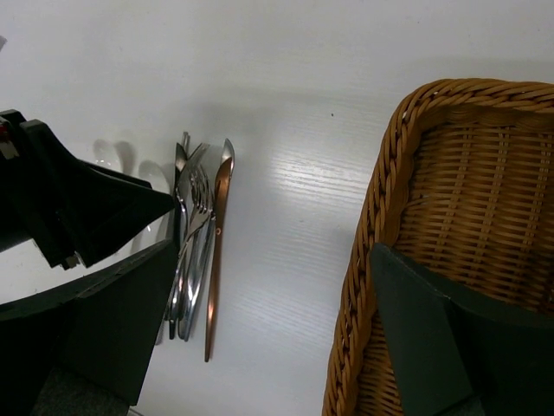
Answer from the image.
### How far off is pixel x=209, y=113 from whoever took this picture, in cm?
I'd say 34.6 cm.

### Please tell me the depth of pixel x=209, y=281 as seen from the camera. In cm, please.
Looks like 34.9 cm.

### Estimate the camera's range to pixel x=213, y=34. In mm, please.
Roughly 342 mm.

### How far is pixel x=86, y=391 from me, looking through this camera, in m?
About 0.085 m from the camera.

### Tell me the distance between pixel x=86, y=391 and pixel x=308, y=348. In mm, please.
My estimate is 254 mm.

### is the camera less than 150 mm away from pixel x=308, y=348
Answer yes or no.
no

